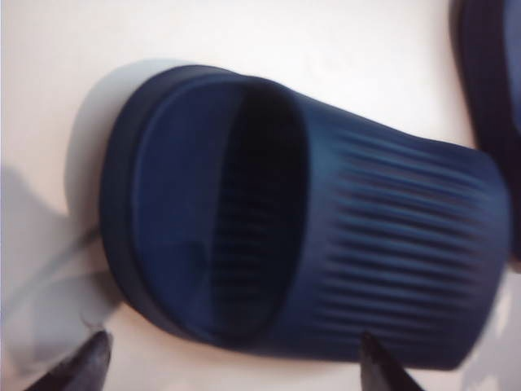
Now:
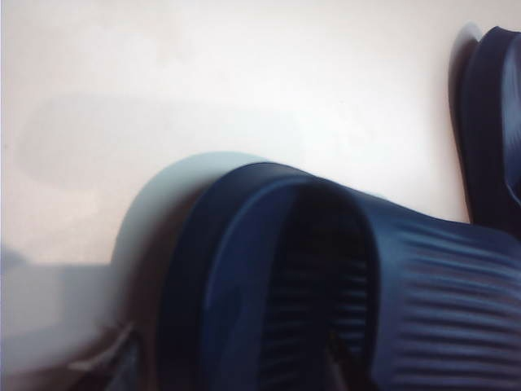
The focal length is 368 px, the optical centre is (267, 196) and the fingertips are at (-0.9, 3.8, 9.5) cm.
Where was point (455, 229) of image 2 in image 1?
[414, 144]
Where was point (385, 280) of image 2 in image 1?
[316, 182]
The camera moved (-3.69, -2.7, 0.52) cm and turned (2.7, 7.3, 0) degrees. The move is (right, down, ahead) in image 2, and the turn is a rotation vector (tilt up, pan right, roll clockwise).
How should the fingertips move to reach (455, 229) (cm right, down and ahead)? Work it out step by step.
Match in image 1: (414, 144)
Lens distortion: small
Without the rotation = (414, 144) rotated by (-2.7, -7.3, 0) degrees = (361, 163)
Parallax in x = 361 - 455 = -94 px
Pixels from centre = 361 - 267 = 94 px
Depth = (focal length * move right - pixels from centre * move ahead) / parallax = (368 * (-3.69) - 94 * 0.52) / (-94) = (-1357.92 - 48.88) / (-94) = -1406.8 / (-94) = 15.0 cm
Right of the camera = (x - centre x) * depth / focal length = (455 - 267) * 15.0 / 368 = 7.7 cm
Down from the camera = (y - centre y) * depth / focal length = (229 - 196) * 15.0 / 368 = 1.3 cm
From the fingertips = (right, down, depth) - fingertips = (7.7, 1.3, 15.0) - (-0.9, 3.8, 9.5) = (8.6, -2.5, 5.5) cm
Between the fingers? no
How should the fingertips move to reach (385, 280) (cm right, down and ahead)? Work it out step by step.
Match in image 1: (316, 182)
Lens distortion: small
Without the rotation = (316, 182) rotated by (-2.7, -7.3, 0) degrees = (269, 199)
Parallax in x = 269 - 385 = -116 px
Pixels from centre = 269 - 267 = 2 px
Depth = (focal length * move right - pixels from centre * move ahead) / parallax = (368 * (-3.69) - 2 * 0.52) / (-116) = (-1357.92 - 1.04) / (-116) = -1358.96 / (-116) = 11.7 cm
Right of the camera = (x - centre x) * depth / focal length = (385 - 267) * 11.7 / 368 = 3.8 cm
Down from the camera = (y - centre y) * depth / focal length = (280 - 196) * 11.7 / 368 = 2.7 cm
From the fingertips = (right, down, depth) - fingertips = (3.8, 2.7, 11.7) - (-0.9, 3.8, 9.5) = (4.7, -1.1, 2.2) cm
Between the fingers? no
